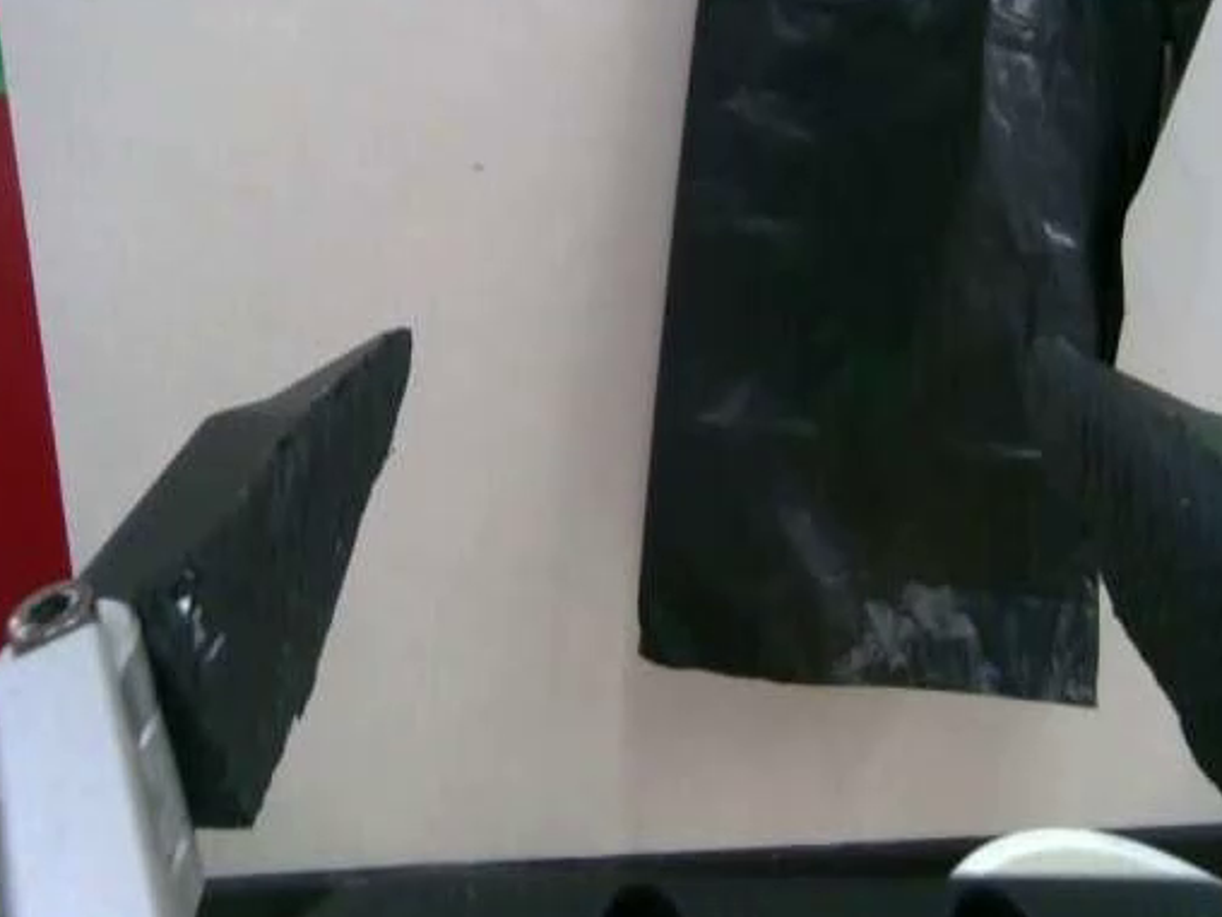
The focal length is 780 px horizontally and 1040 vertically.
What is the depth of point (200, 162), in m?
0.482
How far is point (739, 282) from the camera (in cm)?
47.4
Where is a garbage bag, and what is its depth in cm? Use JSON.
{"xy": [948, 27], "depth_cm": 46.2}
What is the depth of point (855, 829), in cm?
71.3
